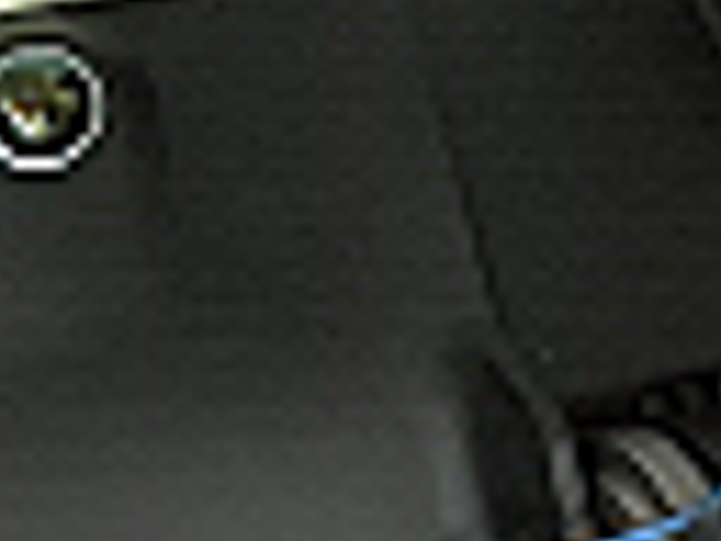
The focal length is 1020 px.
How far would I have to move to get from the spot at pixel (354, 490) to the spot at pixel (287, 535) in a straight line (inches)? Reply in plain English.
The vector from the spot at pixel (354, 490) to the spot at pixel (287, 535) has a length of 1.2 in.
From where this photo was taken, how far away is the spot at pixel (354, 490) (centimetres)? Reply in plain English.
The spot at pixel (354, 490) appears at a camera distance of 41.3 cm.
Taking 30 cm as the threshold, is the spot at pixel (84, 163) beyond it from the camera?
yes
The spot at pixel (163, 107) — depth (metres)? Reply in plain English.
The estimated depth of the spot at pixel (163, 107) from the camera is 0.447 m.
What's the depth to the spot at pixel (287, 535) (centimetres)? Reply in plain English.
The distance from the camera to the spot at pixel (287, 535) is 41.0 cm.
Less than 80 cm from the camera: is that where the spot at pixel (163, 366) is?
yes
